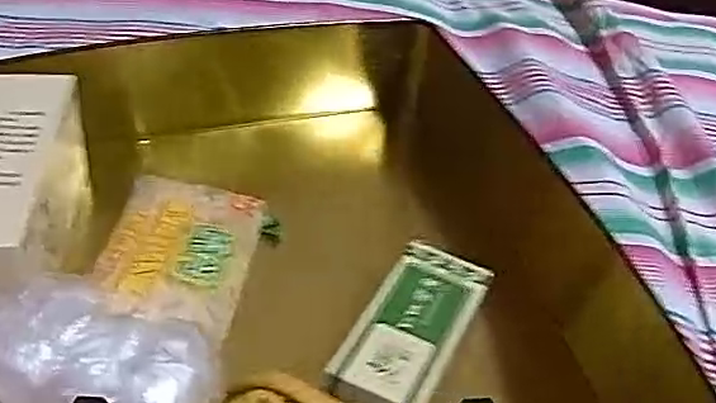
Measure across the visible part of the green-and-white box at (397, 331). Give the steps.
Actual size ~ 3.1 cm
Edges: (363, 314), (451, 358)
Apparent size = sqrt((451 - 363)**2 + (358 - 314)**2) = 98 px
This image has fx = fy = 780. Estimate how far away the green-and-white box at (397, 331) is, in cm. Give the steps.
Depth = focal length * actual size / apparent size = 780 * 3.1 / 98 = 24.7 cm
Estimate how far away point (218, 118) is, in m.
0.354
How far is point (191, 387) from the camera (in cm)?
19.9
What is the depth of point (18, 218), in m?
0.239
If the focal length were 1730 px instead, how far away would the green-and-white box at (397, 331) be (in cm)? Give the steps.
Depth = focal length * actual size / apparent size = 1730 * 3.1 / 98 = 54.7 cm
